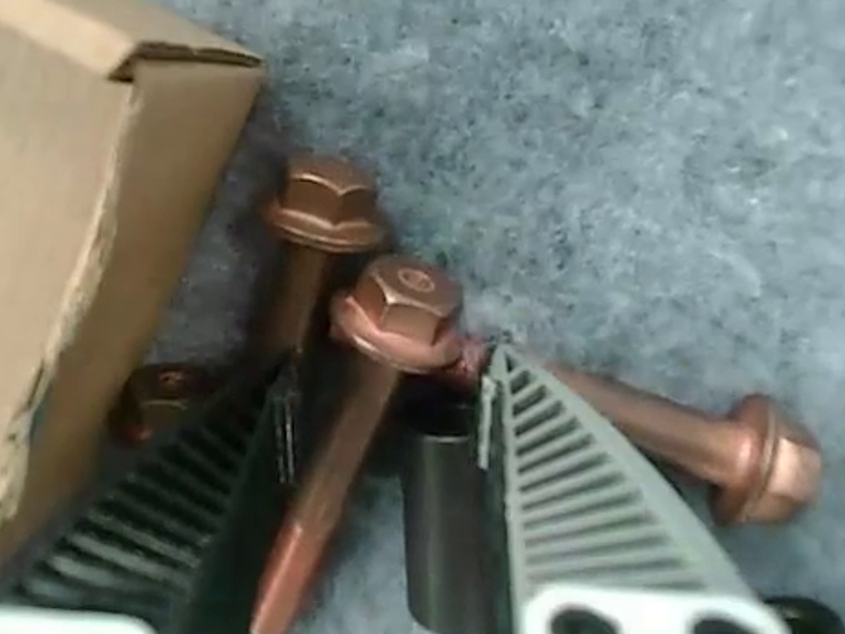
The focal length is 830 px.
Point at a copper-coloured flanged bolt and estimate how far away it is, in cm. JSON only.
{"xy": [155, 396], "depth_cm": 13.6}
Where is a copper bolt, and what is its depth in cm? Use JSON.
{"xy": [399, 313], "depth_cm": 11.5}
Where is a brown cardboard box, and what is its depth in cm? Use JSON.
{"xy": [0, 136], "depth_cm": 14.1}
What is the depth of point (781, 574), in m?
0.136
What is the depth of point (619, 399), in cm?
12.6
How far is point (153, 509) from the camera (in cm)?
9.5
